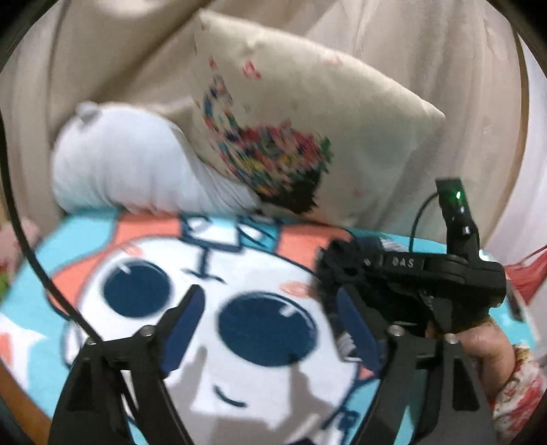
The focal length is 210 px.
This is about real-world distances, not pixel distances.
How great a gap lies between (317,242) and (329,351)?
0.18 meters

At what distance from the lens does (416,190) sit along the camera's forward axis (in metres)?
0.36

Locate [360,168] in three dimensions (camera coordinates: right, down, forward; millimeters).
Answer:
(136, -94, 293)

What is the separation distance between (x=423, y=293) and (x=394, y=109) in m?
0.23

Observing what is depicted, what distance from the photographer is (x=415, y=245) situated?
15.05 inches

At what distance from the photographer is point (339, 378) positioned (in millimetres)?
157

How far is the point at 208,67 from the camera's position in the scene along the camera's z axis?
0.661 feet

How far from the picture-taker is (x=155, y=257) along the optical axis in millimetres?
255

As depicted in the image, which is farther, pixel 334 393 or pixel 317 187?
pixel 317 187

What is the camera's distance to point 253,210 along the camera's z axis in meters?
0.38

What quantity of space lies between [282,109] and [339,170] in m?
0.12

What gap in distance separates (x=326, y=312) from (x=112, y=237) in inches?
13.15

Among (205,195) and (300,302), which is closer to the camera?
(300,302)

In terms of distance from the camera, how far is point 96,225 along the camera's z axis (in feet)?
0.92

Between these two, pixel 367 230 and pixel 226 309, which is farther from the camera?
pixel 367 230

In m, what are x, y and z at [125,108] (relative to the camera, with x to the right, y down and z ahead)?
(-0.254, -0.210, 0.252)

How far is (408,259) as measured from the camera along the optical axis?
152 millimetres

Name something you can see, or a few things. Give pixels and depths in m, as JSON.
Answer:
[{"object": "blanket", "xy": [122, 326], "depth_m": 0.162}]
